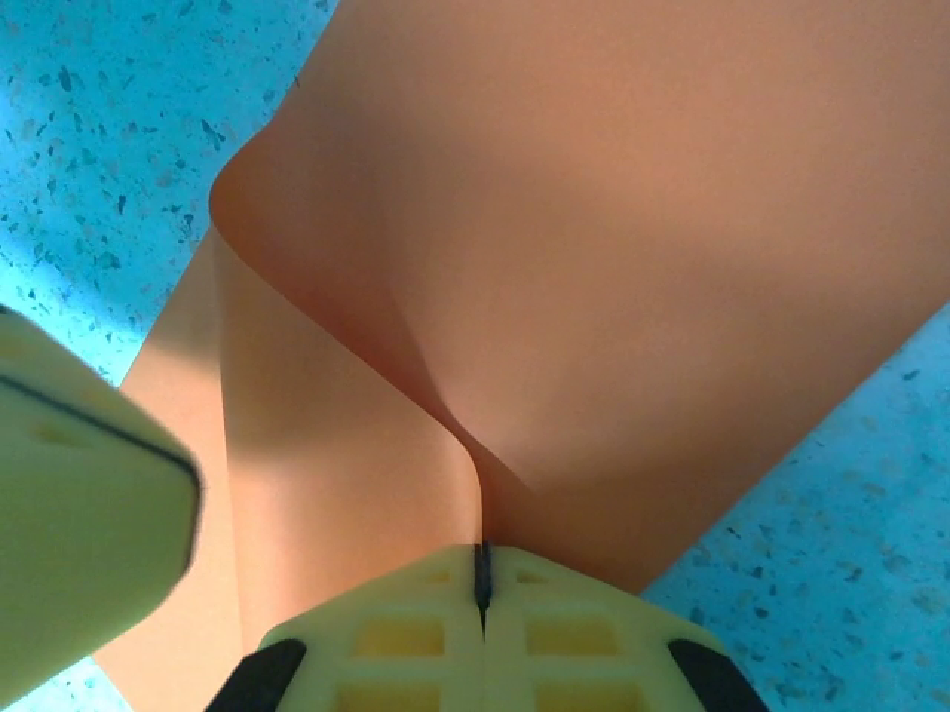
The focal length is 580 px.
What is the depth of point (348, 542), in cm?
10.2
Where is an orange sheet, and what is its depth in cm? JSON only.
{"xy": [561, 251], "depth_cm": 8.8}
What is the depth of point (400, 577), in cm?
7.7
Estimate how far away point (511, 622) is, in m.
0.07
